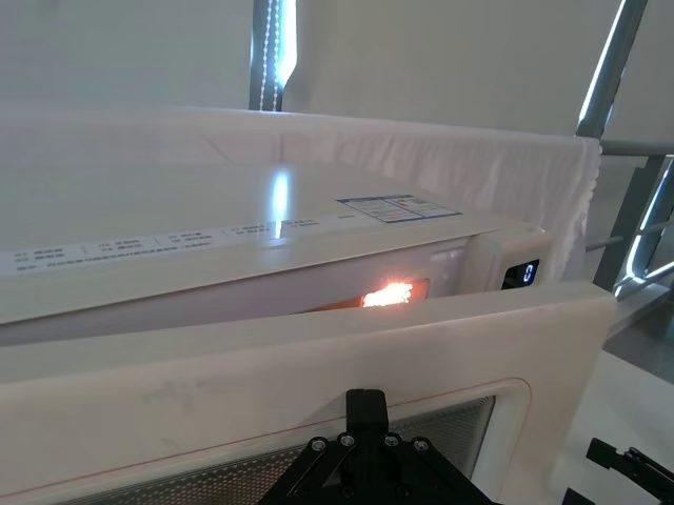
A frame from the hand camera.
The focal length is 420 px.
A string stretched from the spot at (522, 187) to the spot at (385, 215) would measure twenty-nine inches.
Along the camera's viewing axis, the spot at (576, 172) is forty-three inches out.
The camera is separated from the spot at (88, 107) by sixteen inches.
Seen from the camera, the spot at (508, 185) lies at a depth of thirty-six inches.
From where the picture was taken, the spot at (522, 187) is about thirty-eight inches away.
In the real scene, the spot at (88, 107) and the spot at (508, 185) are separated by thirty-one inches, point to point.
